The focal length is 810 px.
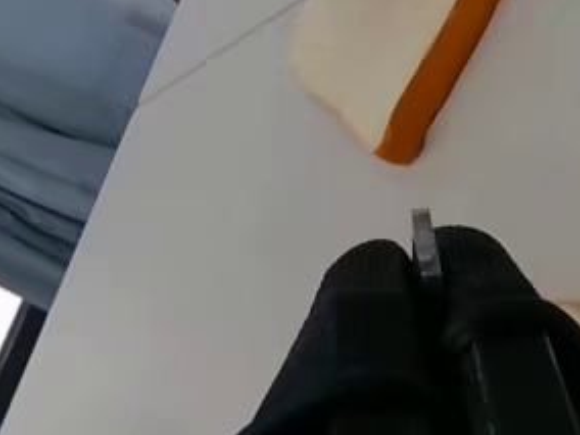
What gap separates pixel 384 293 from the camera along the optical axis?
77 millimetres

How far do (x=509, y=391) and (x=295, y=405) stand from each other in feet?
0.056

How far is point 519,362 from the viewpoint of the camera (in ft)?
0.216

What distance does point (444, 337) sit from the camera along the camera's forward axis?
0.071m

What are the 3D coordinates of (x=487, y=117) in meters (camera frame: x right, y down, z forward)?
(0.052, -0.026, 0.209)

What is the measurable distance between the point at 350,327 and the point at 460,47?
0.562ft

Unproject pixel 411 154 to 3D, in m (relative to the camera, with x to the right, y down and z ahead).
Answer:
(0.035, -0.018, 0.232)

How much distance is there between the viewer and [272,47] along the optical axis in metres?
0.398

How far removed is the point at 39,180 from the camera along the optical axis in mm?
1337

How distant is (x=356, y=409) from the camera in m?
0.062

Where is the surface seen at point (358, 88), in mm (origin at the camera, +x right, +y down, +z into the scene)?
(22, -41, 257)

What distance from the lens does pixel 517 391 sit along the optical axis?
0.209 ft

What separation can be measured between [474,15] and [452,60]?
1.4 centimetres

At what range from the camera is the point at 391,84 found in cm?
23.6

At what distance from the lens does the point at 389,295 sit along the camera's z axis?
7.6cm
